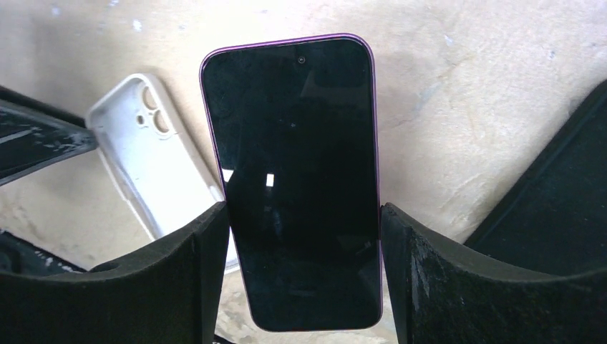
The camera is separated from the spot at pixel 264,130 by 131 mm.
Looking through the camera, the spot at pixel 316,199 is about 141 mm away.
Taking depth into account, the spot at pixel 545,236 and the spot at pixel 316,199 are 124 mm apart.
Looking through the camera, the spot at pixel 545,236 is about 161 mm away.
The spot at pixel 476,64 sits 152 mm from the camera.
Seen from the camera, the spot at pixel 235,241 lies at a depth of 152 mm.
